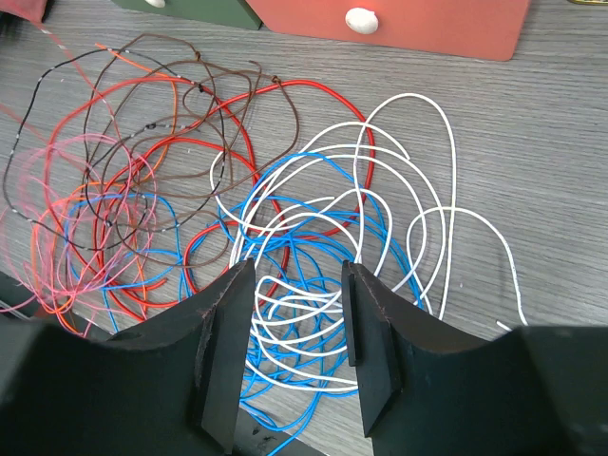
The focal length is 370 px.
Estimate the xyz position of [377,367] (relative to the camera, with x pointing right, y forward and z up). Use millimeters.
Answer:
(17, 89, -34)

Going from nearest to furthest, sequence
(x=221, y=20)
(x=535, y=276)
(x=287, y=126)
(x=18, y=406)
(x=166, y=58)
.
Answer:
(x=18, y=406) → (x=535, y=276) → (x=287, y=126) → (x=221, y=20) → (x=166, y=58)

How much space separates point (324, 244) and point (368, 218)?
0.034 m

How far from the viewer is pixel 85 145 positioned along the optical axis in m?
0.369

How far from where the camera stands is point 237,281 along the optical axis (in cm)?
11.8

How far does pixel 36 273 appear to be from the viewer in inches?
14.69

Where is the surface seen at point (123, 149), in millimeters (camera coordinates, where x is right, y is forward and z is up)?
(-172, 348, 73)

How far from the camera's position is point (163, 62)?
1.127ft

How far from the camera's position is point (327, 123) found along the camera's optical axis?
27.3 centimetres

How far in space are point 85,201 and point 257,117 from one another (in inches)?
7.72

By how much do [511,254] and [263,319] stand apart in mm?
164

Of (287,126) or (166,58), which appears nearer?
(287,126)

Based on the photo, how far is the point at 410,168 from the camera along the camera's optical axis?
0.246 metres

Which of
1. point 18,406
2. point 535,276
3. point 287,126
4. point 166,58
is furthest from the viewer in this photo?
point 166,58

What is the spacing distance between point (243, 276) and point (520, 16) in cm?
19.3

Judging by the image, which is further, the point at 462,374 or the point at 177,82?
the point at 177,82

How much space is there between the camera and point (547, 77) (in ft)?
0.729

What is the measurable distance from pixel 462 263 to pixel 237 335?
162mm

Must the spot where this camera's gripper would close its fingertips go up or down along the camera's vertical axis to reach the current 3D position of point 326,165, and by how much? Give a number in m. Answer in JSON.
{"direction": "up", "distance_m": 0.062}

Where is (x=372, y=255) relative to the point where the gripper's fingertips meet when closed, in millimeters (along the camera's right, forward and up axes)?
(48, 98, 0)

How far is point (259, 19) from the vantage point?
299 mm

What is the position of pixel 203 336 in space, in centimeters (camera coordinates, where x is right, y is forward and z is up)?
(-2.2, 7.9, -2.3)

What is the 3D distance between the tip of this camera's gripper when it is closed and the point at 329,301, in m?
0.058

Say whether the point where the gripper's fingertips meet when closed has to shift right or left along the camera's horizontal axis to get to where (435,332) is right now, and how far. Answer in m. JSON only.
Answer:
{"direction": "right", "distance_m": 0.030}

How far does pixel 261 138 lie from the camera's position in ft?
0.958

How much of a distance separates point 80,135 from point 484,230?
382 mm

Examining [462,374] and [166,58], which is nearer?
[462,374]
